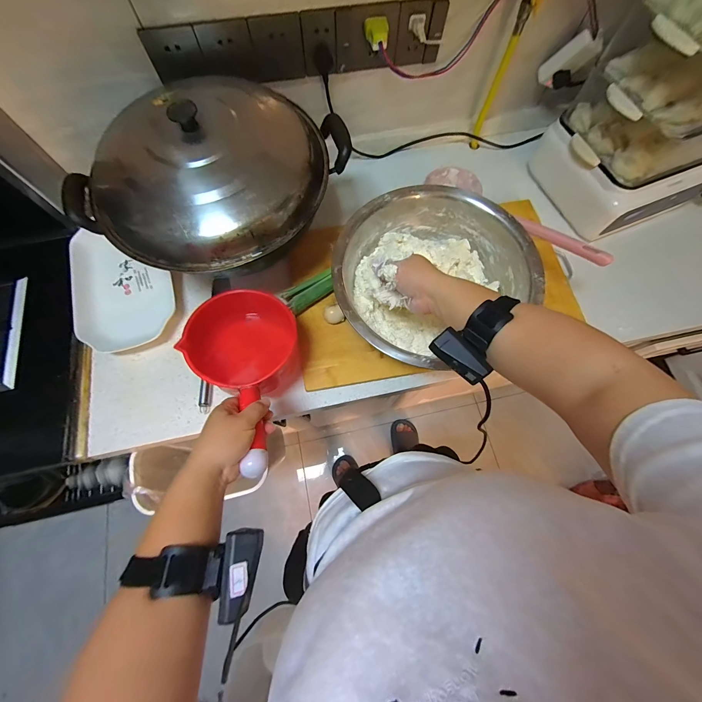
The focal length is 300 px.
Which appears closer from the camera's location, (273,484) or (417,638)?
(417,638)

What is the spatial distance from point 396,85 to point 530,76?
29.3 cm

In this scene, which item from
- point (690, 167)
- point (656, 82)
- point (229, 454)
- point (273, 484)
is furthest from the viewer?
point (273, 484)

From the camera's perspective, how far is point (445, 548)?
0.22 meters

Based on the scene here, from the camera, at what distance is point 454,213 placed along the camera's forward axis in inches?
22.86

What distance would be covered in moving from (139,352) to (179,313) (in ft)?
0.34

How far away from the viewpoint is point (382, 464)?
1.360 feet

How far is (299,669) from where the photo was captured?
193mm

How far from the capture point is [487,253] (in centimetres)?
59.6

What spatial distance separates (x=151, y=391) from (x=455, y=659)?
598 millimetres

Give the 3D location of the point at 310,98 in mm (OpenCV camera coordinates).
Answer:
(-82, -507, 607)

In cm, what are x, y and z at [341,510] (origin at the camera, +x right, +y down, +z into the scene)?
(-1.2, 20.2, 38.2)

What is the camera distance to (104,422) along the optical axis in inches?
21.70

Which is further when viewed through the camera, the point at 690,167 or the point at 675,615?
the point at 690,167

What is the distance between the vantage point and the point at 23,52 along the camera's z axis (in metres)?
0.53

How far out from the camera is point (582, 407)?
29.0 centimetres

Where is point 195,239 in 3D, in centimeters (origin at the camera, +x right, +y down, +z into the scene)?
(-21.9, -15.6, 42.4)

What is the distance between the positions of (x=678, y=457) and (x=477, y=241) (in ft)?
1.63

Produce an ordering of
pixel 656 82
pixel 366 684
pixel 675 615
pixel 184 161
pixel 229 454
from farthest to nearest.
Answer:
pixel 656 82
pixel 184 161
pixel 229 454
pixel 366 684
pixel 675 615

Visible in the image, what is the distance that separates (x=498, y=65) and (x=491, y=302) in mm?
615

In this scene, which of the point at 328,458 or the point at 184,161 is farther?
the point at 328,458

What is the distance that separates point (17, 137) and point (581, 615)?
980 mm

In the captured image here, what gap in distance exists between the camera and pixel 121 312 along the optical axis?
0.60m
